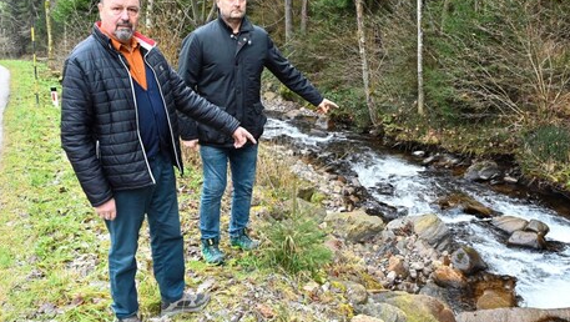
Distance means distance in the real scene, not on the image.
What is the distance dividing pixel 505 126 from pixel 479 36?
2217 millimetres

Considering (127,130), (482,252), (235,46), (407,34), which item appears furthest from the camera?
(407,34)

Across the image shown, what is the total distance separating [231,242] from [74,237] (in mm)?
1691

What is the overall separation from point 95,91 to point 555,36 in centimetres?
1106

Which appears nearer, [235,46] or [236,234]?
[235,46]

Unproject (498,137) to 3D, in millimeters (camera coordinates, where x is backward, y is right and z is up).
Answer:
(-10901, 4948, 538)

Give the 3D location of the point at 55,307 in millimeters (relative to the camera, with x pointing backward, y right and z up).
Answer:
(-3644, -1731, -1103)

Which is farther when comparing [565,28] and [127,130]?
[565,28]

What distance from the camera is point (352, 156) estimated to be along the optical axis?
12.1 meters

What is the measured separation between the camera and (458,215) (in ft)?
27.7

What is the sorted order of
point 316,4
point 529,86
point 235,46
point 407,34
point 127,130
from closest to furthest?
point 127,130 < point 235,46 < point 529,86 < point 407,34 < point 316,4

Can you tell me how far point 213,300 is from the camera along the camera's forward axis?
3640 millimetres

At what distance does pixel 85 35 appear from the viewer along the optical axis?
17075mm

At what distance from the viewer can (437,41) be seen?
481 inches

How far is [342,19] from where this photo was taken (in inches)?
687

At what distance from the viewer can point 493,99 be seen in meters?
11.0

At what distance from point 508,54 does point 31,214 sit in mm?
9851

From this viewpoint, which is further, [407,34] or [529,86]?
[407,34]

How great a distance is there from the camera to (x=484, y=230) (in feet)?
25.7

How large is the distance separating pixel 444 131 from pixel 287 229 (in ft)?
30.0

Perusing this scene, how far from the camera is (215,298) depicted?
366 cm

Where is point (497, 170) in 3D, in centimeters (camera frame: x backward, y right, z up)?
(-1018, 458, -20)

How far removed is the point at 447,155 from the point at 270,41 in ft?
28.2
